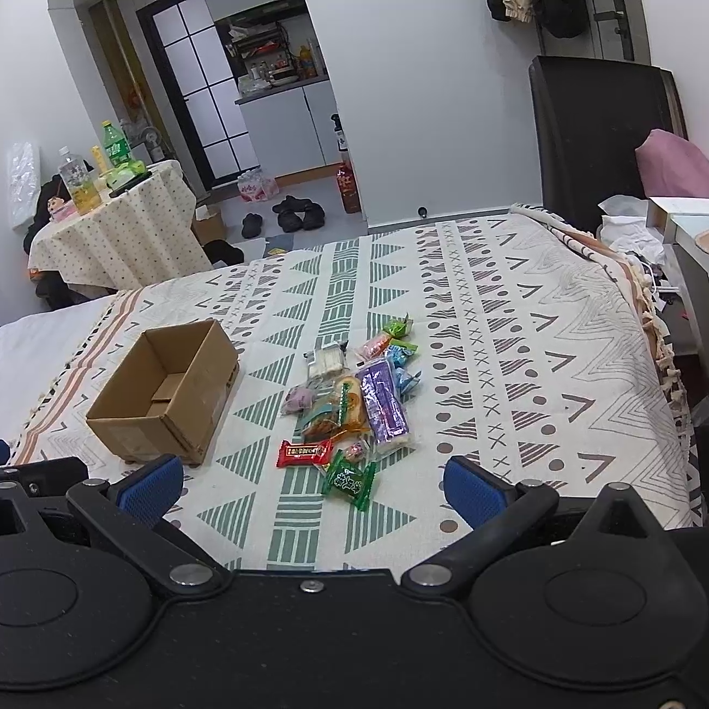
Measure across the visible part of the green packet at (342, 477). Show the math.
Real size ~ 5.2 cm
Edges: (325, 471), (371, 488)
Apparent size = sqrt((371 - 325)**2 + (488 - 471)**2) = 49 px
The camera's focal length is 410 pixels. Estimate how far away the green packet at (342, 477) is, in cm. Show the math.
Distance from the camera = focal length * real size / apparent size = 410 * 5.2 / 49 = 43.5 cm
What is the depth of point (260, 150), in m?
2.735
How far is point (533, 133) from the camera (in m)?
1.369
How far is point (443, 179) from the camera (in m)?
1.612
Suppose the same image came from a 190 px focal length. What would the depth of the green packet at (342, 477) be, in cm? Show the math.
Distance from the camera = focal length * real size / apparent size = 190 * 5.2 / 49 = 20.2 cm
